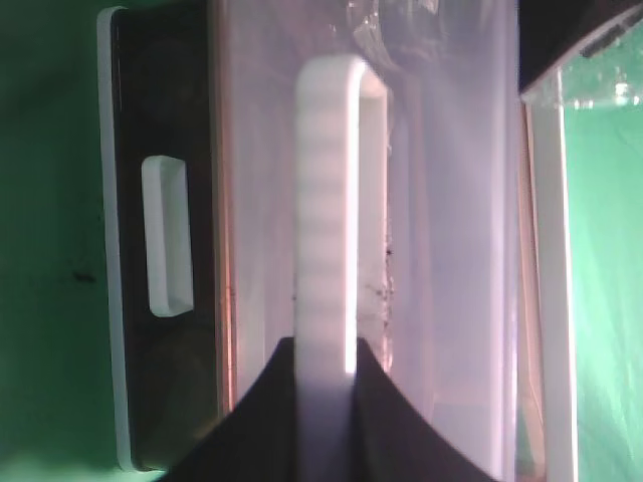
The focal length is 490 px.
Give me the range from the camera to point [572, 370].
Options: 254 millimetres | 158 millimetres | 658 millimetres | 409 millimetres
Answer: 254 millimetres
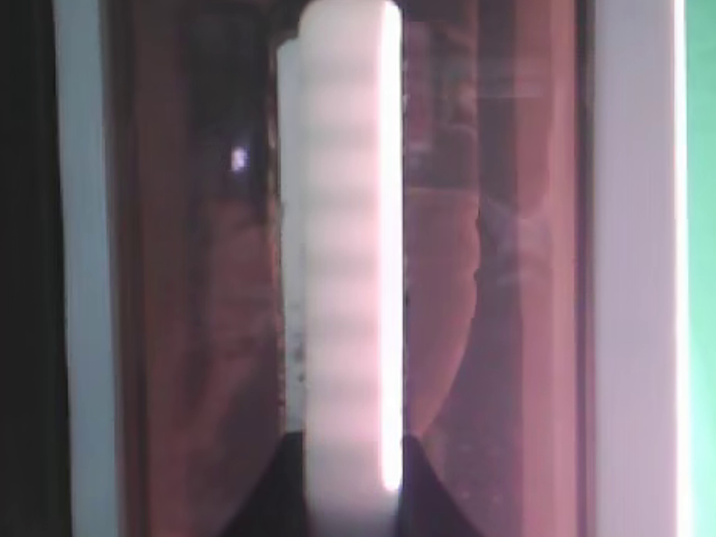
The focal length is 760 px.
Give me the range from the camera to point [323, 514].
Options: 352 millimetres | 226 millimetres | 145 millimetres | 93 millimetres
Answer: 93 millimetres
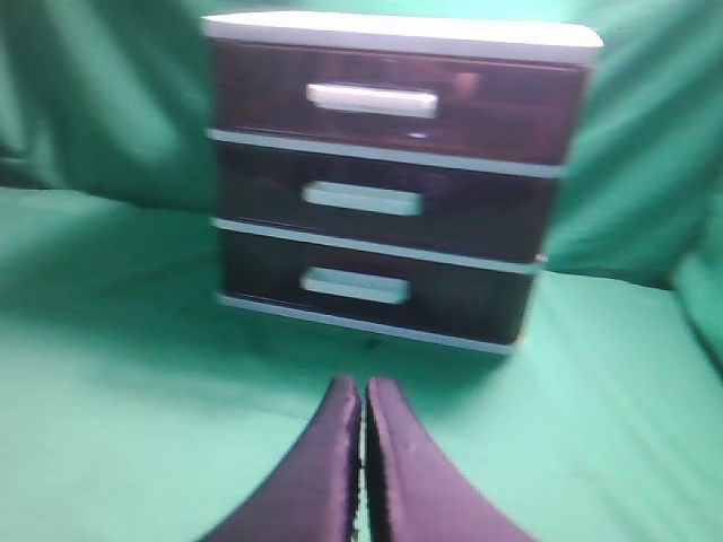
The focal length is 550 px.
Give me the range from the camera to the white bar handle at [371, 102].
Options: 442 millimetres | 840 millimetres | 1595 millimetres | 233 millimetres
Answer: 442 millimetres
